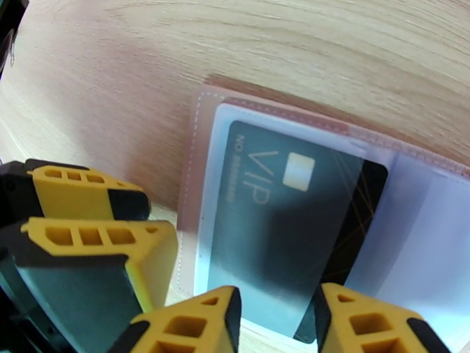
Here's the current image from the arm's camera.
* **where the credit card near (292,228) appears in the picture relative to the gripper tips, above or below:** above
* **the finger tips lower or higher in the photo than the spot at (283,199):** lower
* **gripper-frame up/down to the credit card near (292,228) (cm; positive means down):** -1.6
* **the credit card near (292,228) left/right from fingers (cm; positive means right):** 0.4
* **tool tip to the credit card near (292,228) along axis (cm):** 2.0
